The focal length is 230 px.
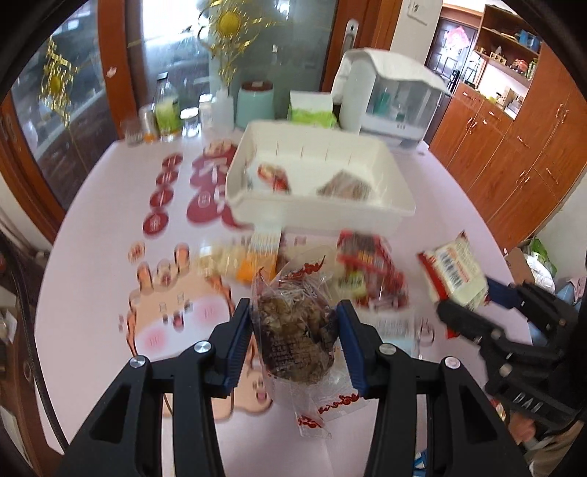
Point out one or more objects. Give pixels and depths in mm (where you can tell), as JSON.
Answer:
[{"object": "white tray", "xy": [389, 216], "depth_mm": 331}, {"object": "teal canister", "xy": [255, 104], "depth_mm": 485}, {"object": "brown clear packet", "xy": [346, 189]}, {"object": "orange-ended packet", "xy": [238, 260], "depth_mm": 288}, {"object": "red-and-white packet", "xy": [273, 176], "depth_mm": 390}, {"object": "tissue box", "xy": [312, 108], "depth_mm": 533}]

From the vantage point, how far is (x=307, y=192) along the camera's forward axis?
17.00 inches

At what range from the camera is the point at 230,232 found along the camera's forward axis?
36.1 centimetres

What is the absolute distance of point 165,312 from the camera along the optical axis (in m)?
0.274

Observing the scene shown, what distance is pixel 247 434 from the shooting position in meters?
0.202

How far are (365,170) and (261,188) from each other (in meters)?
0.276

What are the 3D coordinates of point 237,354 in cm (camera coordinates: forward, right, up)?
(7.9, -2.1, -4.1)

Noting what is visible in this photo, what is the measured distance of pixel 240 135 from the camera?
0.539 m

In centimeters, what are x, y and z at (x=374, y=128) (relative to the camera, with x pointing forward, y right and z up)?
(49.9, 21.4, 31.1)

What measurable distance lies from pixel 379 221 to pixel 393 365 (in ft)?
1.019

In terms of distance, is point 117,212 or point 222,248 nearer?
point 222,248

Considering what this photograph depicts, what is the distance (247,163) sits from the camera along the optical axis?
0.415 meters

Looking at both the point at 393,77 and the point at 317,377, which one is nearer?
the point at 317,377

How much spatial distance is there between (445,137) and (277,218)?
2189mm

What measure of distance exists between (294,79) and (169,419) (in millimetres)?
817

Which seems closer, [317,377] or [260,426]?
[317,377]

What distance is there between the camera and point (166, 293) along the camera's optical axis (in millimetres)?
290

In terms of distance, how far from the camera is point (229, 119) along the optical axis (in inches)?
20.34
